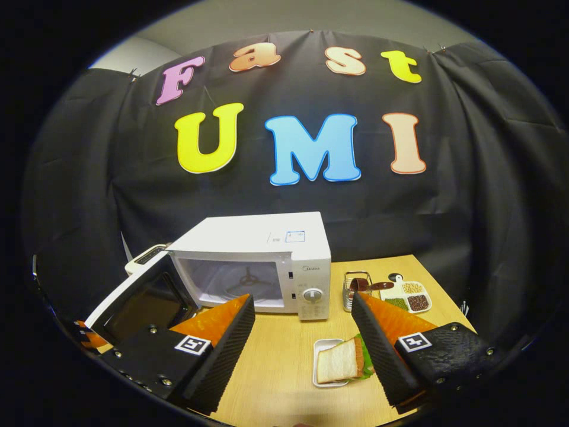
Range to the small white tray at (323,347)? 336mm.
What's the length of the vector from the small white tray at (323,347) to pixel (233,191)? 668mm
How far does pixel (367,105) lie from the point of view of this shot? Roughly 614mm.
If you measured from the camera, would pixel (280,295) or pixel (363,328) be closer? Pixel (363,328), it seems.
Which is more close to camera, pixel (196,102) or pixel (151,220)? Pixel (196,102), I think.
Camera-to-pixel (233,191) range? Its depth is about 731mm.
